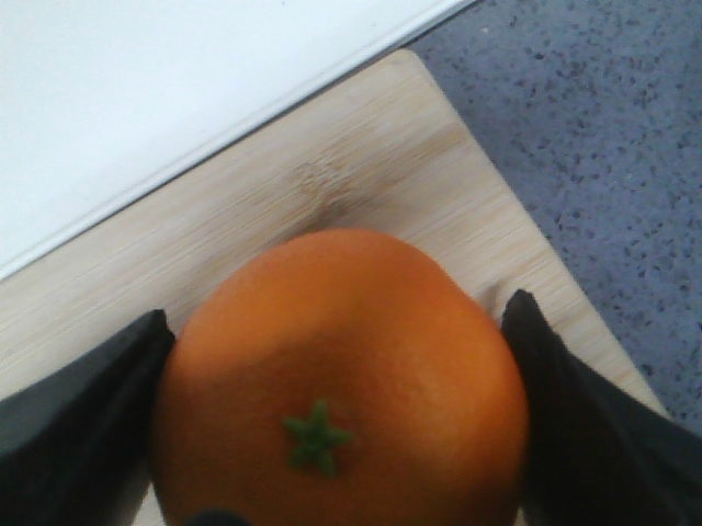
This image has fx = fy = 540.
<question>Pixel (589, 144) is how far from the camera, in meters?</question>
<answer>0.168 meters</answer>
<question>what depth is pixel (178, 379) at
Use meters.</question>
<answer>0.091 meters</answer>
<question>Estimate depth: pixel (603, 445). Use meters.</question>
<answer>0.077 meters</answer>
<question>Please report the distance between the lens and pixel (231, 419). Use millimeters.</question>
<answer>81 millimeters</answer>
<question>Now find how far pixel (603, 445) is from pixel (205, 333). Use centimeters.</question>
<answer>6.4 centimeters</answer>
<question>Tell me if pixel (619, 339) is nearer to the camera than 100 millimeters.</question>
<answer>no</answer>
